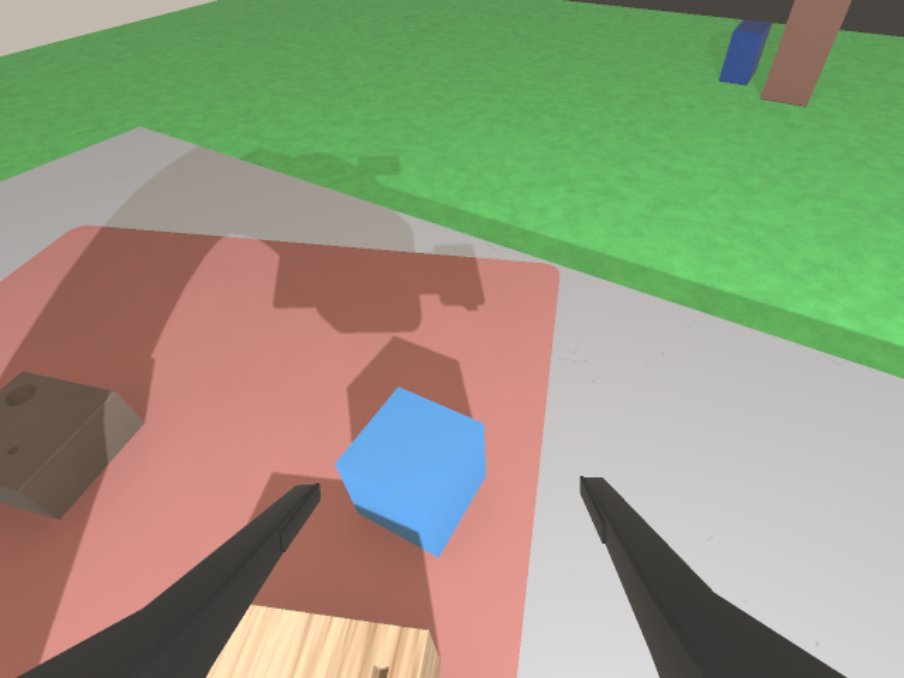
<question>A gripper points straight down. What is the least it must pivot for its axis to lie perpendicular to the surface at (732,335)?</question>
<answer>0°</answer>
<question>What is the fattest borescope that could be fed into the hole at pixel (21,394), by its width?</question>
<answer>0.6 inches</answer>
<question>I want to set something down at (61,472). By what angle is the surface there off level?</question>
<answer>90°</answer>
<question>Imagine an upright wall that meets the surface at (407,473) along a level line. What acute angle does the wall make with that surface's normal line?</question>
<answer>0°</answer>
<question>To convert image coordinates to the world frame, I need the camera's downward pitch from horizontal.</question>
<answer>45°</answer>
